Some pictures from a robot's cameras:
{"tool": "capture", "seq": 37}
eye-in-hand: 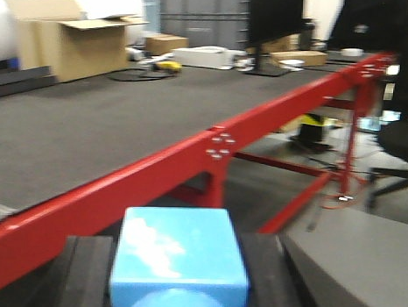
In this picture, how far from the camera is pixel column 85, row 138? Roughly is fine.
1.12 metres
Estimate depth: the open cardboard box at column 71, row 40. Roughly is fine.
1.69 metres
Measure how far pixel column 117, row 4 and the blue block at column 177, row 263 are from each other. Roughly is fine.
2.25 metres
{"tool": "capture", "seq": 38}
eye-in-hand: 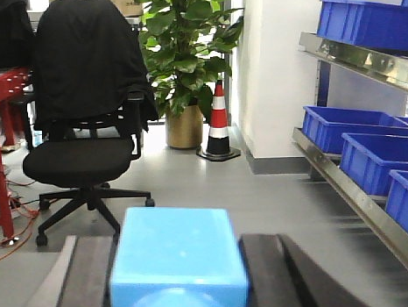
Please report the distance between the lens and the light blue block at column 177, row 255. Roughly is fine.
0.09 metres
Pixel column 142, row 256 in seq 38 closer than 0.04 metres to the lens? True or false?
False
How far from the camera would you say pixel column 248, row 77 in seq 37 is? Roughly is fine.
1.80 metres
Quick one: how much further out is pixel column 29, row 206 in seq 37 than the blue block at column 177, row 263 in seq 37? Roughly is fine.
0.67 metres
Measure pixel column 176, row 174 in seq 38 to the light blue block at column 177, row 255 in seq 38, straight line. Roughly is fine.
2.62 metres
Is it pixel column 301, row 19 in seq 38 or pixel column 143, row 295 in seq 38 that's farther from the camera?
Pixel column 301, row 19 in seq 38
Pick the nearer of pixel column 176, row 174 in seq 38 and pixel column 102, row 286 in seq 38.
Pixel column 102, row 286 in seq 38
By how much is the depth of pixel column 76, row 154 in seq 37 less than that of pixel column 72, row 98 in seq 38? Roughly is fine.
1.13 metres
